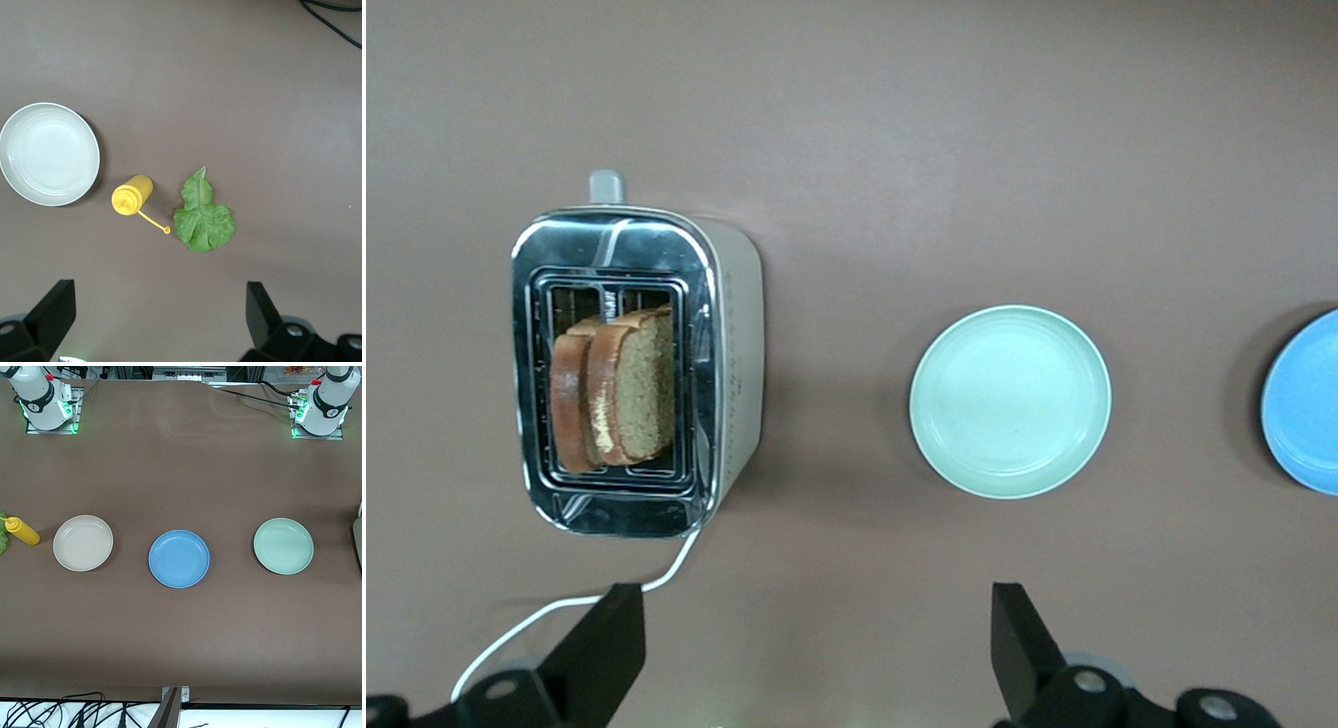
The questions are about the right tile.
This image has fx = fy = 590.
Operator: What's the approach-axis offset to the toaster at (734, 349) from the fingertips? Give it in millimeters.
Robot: 303 millimeters
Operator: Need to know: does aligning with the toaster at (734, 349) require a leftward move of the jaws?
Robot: yes
